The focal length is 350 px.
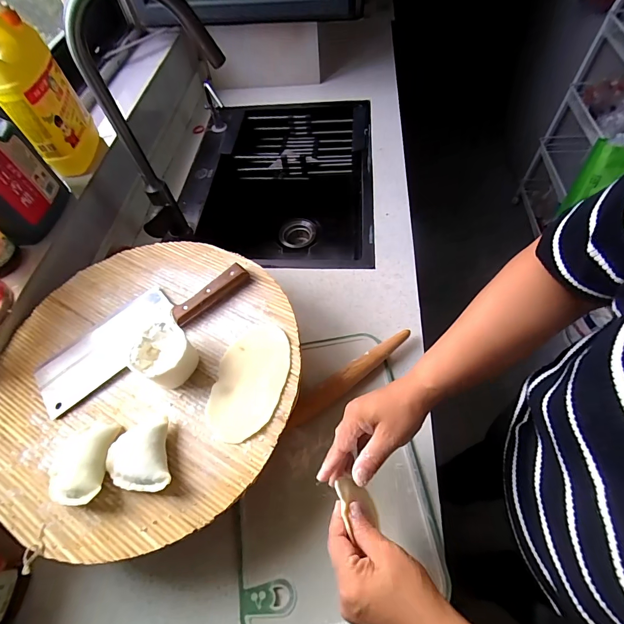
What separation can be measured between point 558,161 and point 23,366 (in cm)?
210.1

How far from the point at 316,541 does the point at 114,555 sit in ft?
0.78

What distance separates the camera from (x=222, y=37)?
1.02 metres

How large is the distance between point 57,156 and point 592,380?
0.86m

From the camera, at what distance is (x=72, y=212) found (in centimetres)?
67.2

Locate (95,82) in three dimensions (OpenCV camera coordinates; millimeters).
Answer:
(-328, -348, 533)

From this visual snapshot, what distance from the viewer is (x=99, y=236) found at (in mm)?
728

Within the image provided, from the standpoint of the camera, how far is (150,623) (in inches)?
17.19

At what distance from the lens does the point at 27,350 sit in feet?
1.70

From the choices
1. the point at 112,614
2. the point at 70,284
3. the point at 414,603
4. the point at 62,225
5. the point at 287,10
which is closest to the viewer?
the point at 414,603

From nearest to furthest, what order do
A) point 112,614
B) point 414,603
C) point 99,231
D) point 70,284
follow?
point 414,603
point 112,614
point 70,284
point 99,231

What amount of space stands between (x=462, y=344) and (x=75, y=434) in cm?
46.1

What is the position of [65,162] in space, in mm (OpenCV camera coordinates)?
(-473, -287, 676)

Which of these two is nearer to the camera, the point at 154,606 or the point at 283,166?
the point at 154,606

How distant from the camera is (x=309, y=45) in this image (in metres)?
1.10

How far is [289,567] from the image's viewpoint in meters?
0.45

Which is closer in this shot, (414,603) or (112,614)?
(414,603)

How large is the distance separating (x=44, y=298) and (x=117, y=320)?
14.7cm

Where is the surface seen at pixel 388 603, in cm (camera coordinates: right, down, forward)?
(6.1, 23.5, 28.3)

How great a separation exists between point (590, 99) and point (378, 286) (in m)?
1.25

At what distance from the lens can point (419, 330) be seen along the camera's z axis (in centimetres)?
62.2

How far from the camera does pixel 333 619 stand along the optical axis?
420 mm

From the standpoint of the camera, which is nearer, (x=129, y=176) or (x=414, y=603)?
(x=414, y=603)
